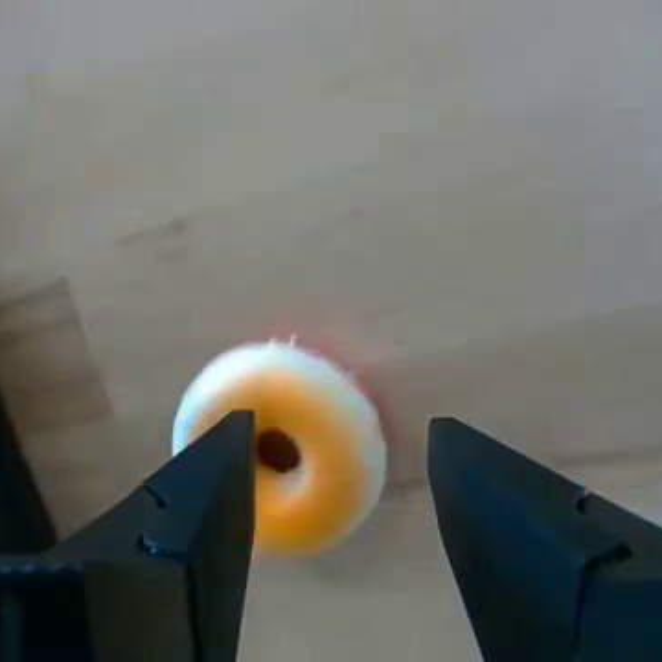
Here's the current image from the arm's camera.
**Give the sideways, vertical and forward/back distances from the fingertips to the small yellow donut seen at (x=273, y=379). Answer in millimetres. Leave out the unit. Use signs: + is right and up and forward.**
(-15, 3, 20)

